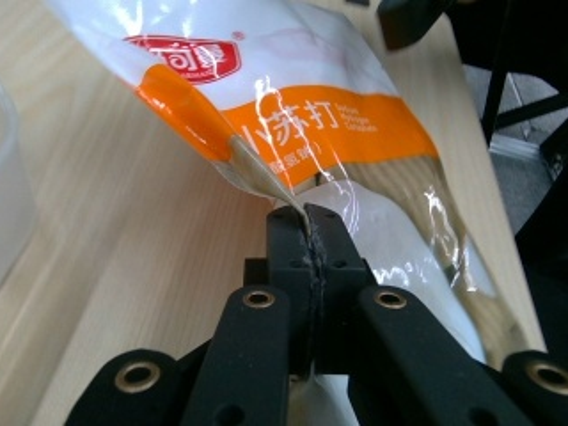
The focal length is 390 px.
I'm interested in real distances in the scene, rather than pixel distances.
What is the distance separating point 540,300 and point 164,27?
0.952 ft

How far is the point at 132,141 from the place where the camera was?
185 mm

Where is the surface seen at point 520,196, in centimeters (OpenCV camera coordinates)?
(69.6, -5.0, 116.1)

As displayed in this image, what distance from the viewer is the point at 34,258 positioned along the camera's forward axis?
14.1 centimetres

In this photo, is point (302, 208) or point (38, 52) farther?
point (38, 52)

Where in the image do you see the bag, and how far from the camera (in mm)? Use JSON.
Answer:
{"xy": [290, 98], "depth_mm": 130}

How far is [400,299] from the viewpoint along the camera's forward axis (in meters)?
0.074

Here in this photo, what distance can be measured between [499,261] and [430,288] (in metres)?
0.105

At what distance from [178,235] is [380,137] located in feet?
0.297

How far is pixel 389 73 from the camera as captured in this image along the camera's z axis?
26.5 cm

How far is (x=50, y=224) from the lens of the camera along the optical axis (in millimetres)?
150

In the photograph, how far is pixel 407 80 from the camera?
265mm

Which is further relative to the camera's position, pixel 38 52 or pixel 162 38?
pixel 38 52

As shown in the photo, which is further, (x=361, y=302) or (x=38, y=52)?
(x=38, y=52)

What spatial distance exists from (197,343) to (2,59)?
7.39 inches

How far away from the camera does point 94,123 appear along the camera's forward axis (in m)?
0.187

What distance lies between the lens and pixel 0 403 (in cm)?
11.3

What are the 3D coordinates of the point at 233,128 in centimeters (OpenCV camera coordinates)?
(-1.5, -2.5, 11.5)
